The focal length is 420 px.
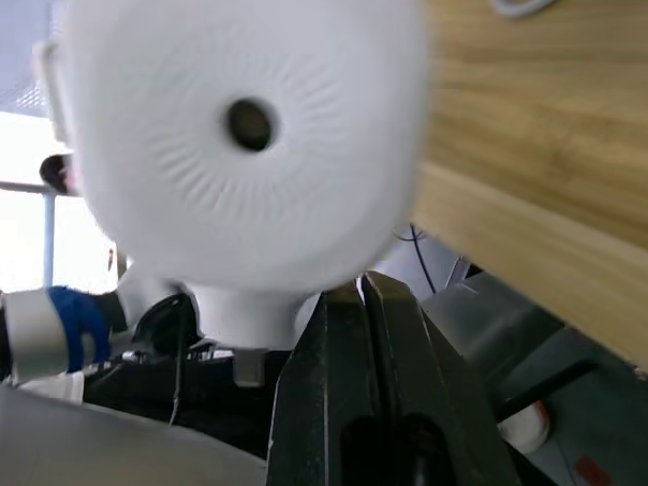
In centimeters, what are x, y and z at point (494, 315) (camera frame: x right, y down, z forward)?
(17.1, 7.4, 42.0)

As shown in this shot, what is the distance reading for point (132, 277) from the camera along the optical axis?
32.7 centimetres

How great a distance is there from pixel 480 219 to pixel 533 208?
4.5 cm

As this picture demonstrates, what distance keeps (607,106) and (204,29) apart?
249 millimetres

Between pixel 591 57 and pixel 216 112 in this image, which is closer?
pixel 216 112

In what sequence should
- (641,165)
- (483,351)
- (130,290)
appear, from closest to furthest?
(641,165) < (130,290) < (483,351)

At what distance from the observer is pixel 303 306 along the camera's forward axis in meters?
0.077

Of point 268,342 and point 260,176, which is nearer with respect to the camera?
point 260,176

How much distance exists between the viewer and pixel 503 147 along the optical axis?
0.292 m

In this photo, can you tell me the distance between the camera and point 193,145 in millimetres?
63

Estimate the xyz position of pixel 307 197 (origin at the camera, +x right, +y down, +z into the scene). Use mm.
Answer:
(-2, -7, 63)

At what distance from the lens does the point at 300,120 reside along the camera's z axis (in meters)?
0.062

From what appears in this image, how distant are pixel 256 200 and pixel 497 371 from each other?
0.408 meters

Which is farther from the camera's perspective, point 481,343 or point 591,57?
point 481,343

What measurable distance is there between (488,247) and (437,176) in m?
0.079

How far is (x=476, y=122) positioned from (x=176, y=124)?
0.294 m

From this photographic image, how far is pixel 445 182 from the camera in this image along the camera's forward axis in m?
0.340

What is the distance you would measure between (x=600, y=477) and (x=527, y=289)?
78.3 cm

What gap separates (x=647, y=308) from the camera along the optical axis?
0.696 feet

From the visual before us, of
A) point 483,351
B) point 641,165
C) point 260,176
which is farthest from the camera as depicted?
point 483,351

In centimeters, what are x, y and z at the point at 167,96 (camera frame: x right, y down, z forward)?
(-2.5, -2.3, 6.6)

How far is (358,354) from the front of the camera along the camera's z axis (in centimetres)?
6.5

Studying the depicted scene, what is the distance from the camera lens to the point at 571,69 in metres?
0.250
